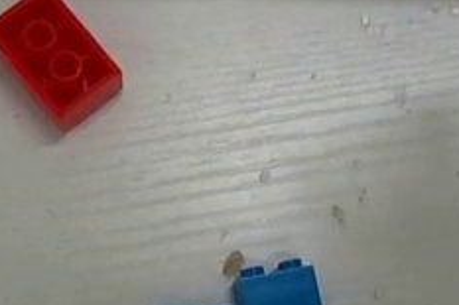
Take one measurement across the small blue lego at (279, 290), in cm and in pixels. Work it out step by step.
Actual span ≈ 1.6 cm
Opposite edges: (237, 300), (316, 283)
Span in the image = √((316 − 237)² + (300 − 283)²) = 81 px
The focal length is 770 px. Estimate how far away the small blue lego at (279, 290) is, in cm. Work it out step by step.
Distance = focal length × actual span / span in the image = 770 × 1.6 / 81 = 15.2 cm
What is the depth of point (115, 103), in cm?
16.0
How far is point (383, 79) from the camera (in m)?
0.167
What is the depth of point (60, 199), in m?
0.156
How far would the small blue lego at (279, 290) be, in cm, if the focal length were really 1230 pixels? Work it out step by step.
Distance = focal length × actual span / span in the image = 1230 × 1.6 / 81 = 24.3 cm
